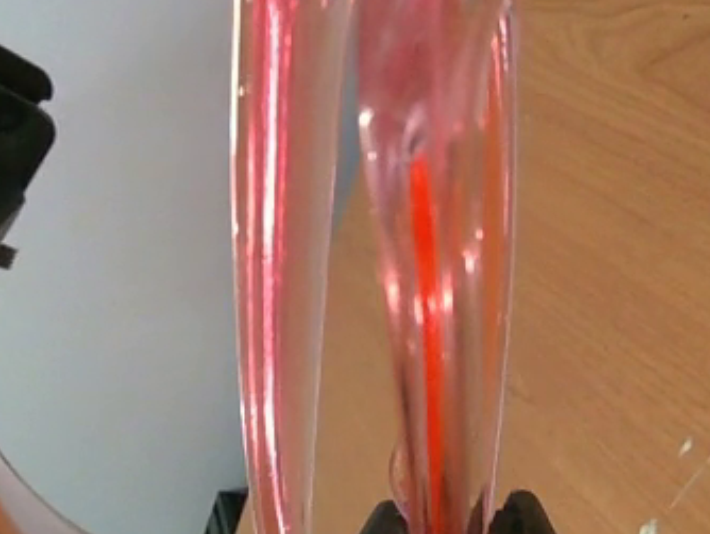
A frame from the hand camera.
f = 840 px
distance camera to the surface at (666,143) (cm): 34.7
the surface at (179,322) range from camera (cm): 77.2
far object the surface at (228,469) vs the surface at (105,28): surface at (228,469)
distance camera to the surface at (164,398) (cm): 79.7
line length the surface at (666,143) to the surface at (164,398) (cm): 57.3
